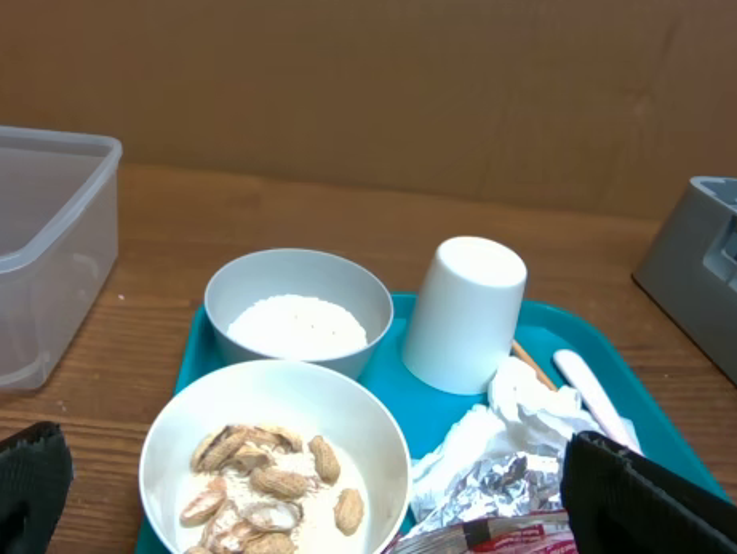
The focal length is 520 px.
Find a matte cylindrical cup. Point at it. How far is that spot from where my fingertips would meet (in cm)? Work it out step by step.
Where the fingertips would meet: pixel (313, 452), depth ~ 9.5 cm
Matte cylindrical cup: pixel (464, 319), depth ~ 31.5 cm
Ahead = object depth - fingertip depth = 31.5 - 9.5 = 22.0 cm
Right of the fingertips ~ 8.9 cm
Down from the fingertips ~ -0.3 cm
Straight-line distance = sqrt(ahead**2 + right**2 + down**2) = sqrt(22.0**2 + 8.9**2 + (-0.3)**2) = 23.7 cm
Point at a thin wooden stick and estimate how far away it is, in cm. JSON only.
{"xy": [517, 348], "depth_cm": 36.1}
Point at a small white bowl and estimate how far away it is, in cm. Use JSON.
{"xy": [282, 393], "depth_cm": 28.3}
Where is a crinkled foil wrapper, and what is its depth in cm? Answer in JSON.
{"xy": [505, 489], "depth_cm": 24.9}
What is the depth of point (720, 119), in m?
0.561
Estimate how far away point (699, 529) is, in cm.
6.3
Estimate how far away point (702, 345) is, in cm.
41.4
